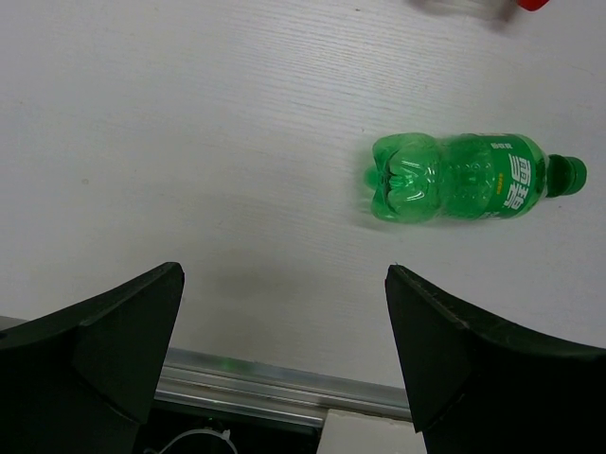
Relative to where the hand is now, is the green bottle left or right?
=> right
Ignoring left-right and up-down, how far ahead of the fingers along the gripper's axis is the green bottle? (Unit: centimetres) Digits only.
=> 9
